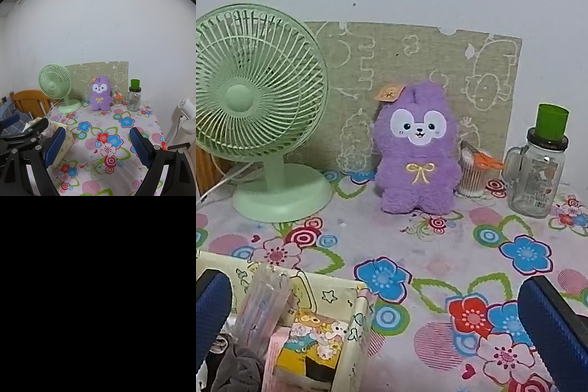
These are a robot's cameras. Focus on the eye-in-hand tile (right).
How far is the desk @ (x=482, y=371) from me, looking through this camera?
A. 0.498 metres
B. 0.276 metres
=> B
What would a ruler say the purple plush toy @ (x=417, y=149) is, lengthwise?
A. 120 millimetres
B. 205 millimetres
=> B
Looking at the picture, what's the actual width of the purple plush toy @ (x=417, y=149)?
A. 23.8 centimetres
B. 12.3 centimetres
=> B
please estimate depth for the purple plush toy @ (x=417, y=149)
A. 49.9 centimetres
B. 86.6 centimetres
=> A
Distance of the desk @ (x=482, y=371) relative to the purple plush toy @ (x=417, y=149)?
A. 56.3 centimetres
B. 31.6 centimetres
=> B
